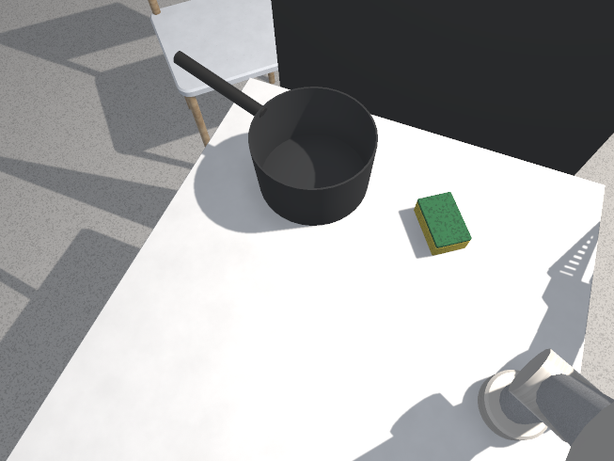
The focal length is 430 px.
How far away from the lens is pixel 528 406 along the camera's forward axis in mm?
466

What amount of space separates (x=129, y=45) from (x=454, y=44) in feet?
5.992

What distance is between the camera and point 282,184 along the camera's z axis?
2.084 feet

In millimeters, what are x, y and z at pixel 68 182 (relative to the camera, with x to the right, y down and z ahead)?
(-958, -194, 1785)

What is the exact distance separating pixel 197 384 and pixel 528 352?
1.587 ft

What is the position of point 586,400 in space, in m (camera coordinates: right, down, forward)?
(0.217, 0.132, 0.327)

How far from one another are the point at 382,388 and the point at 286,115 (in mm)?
469

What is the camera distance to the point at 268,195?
0.706 m

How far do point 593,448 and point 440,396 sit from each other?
383mm

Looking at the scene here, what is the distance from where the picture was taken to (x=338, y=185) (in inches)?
24.77

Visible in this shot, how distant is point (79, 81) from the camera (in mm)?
2039

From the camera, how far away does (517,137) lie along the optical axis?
0.929 meters

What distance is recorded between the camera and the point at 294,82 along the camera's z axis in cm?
106.1

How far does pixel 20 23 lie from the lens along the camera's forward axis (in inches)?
87.75

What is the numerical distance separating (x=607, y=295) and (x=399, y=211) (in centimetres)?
122.3

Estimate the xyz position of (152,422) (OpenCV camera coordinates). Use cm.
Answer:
(-21.1, 26.4, 59.6)

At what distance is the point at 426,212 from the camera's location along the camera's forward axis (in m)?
0.697
